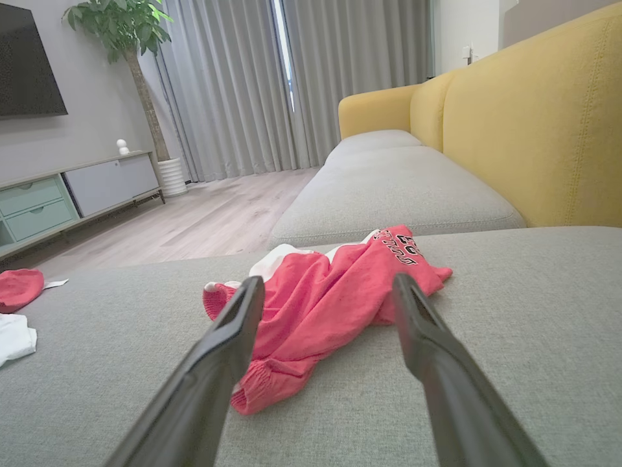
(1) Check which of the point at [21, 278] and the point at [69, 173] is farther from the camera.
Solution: point at [69, 173]
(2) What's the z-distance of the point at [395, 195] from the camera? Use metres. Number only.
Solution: 0.7
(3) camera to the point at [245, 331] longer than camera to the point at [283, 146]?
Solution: no
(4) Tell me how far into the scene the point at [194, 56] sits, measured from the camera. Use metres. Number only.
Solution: 3.7
